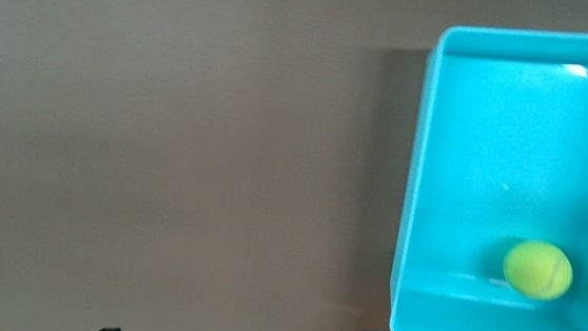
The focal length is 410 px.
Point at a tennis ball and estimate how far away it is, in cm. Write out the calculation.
Location: (537, 269)
Endpoints: (538, 241), (538, 298)
Apparent span = 298 - 241 = 57 px
True span ≈ 6.8 cm
Depth = focal length · true span / apparent span = 410 · 6.8 / 57 = 48.9 cm
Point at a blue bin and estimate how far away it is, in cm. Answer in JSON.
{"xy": [509, 163], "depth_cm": 49.0}
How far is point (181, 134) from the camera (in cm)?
54.4
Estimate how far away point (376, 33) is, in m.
0.477
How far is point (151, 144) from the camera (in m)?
0.554
